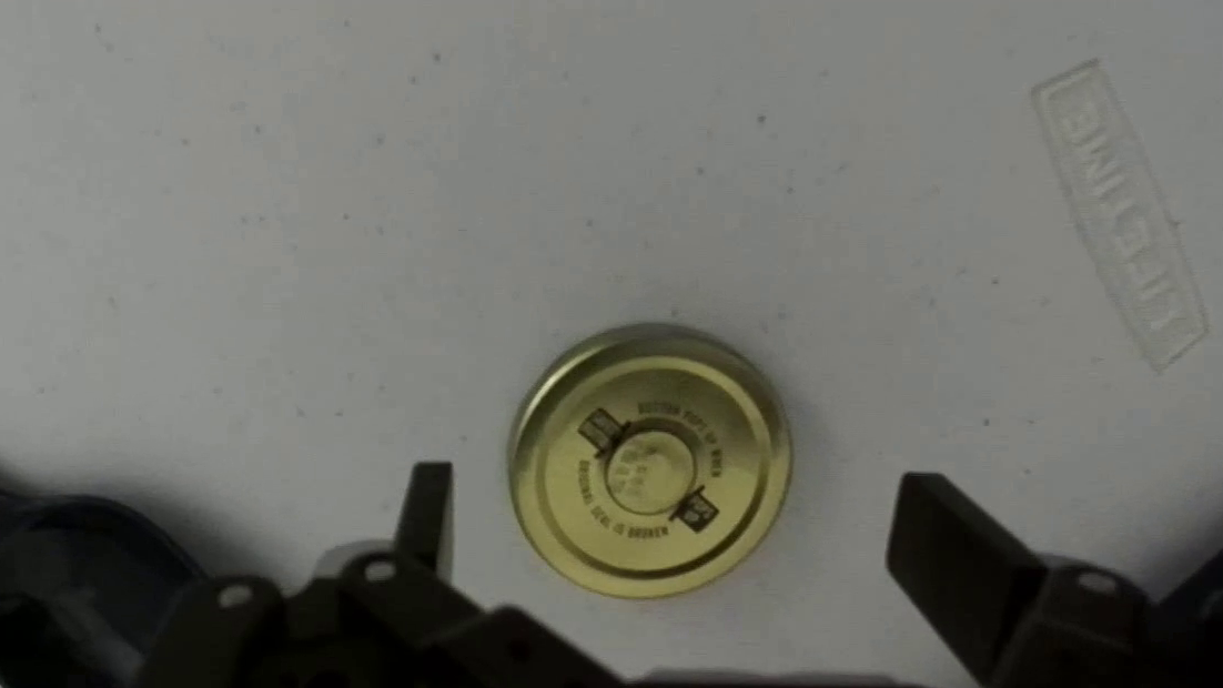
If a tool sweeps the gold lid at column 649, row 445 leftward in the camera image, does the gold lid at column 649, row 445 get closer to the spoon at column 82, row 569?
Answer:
Yes
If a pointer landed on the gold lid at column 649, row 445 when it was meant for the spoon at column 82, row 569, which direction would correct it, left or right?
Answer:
Left
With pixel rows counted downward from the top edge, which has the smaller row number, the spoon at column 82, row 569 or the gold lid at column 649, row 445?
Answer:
The gold lid
